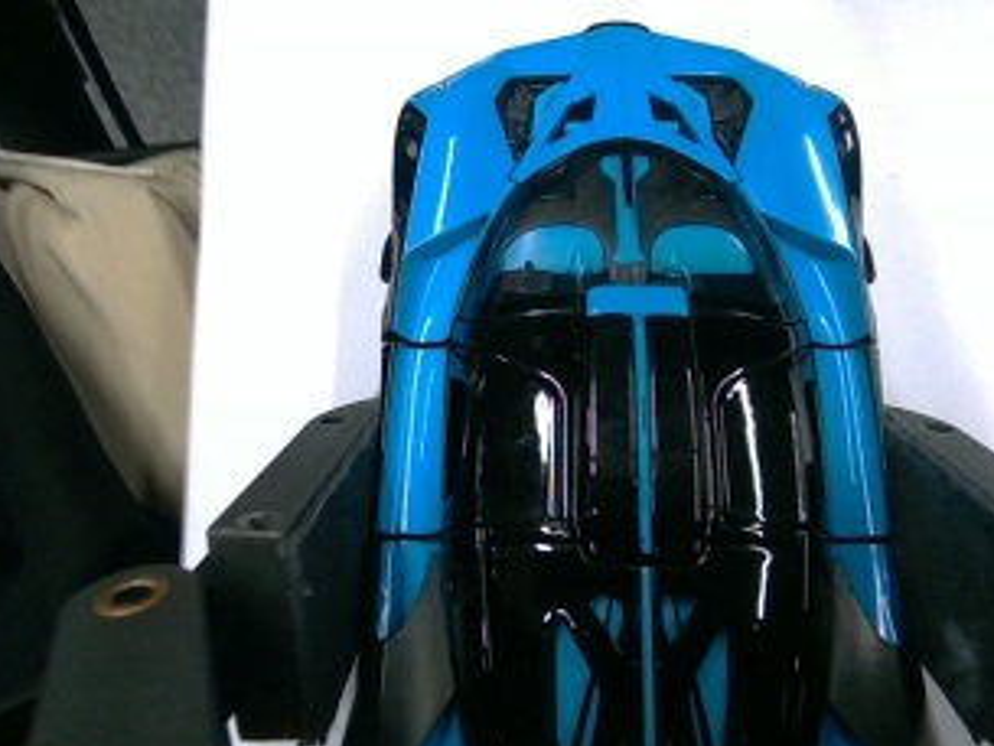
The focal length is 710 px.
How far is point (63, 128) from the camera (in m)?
0.379
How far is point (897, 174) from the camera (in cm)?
13.5
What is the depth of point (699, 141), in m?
0.085
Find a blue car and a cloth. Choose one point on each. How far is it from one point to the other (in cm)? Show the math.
Blue car: at (637, 627), depth ≈ 7.1 cm
Cloth: at (89, 223), depth ≈ 22.7 cm
Difference in the image plane ≈ 17.6 cm
Depth difference = 22.7 - 7.1 = 15.6 cm
Distance = sqrt(difference in the image plane^2 + depth difference^2) = sqrt(17.6^2 + 15.6^2) = 23.5 cm
